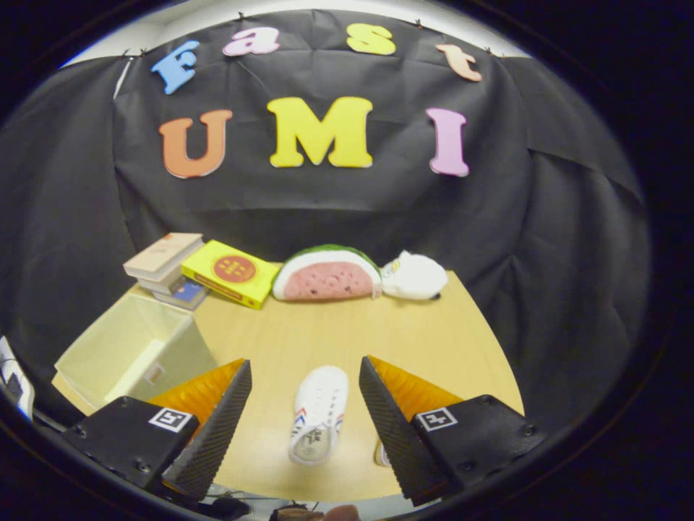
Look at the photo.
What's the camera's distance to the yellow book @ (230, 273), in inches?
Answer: The camera is 23.0 in from the yellow book @ (230, 273).
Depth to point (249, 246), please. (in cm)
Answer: Roughly 86.3 cm from the viewpoint.
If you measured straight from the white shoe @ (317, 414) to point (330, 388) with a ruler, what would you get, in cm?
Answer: It comes to 5.8 cm.
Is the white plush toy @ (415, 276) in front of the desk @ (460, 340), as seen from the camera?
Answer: no
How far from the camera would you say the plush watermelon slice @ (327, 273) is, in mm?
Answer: That's 598 mm.
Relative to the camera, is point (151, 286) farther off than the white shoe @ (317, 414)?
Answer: yes
